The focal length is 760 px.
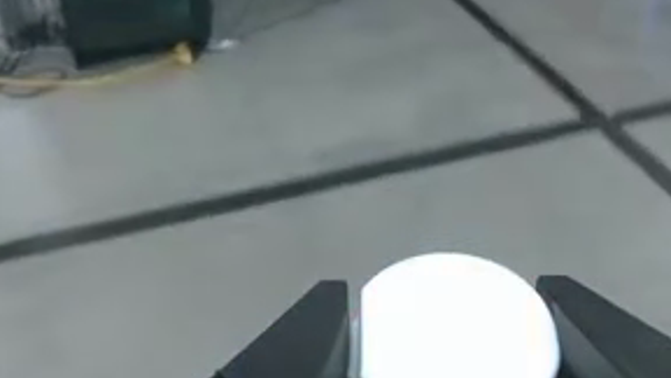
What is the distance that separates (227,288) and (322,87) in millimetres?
920

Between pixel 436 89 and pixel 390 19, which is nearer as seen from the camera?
pixel 436 89

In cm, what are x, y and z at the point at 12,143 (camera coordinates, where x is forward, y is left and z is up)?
(227.4, 94.5, 13.4)

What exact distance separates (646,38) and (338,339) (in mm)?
2790

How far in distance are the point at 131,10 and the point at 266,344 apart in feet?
8.763

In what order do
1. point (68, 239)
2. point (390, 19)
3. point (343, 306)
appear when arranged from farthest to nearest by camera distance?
point (390, 19) > point (68, 239) > point (343, 306)

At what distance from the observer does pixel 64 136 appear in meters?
2.295

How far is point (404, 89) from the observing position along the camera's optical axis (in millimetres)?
2399

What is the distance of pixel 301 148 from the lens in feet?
7.100

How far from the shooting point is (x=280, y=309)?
166.7cm

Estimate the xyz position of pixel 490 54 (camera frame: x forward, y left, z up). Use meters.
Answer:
(2.556, -0.532, 0.459)

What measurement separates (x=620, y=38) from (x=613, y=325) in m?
2.753

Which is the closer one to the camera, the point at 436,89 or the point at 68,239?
the point at 68,239

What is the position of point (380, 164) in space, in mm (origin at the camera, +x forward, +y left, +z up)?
(2076, -127, 67)

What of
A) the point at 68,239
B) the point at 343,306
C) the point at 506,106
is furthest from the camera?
the point at 506,106

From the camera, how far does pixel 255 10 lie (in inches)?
115.48

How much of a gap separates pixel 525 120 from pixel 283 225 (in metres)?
0.820

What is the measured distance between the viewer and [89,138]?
2.275 meters

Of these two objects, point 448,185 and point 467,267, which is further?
point 448,185

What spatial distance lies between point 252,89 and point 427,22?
2.464ft

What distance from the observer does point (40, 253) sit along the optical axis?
1.865m

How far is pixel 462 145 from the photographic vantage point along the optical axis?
6.979 feet

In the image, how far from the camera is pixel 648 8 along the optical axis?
9.129 ft
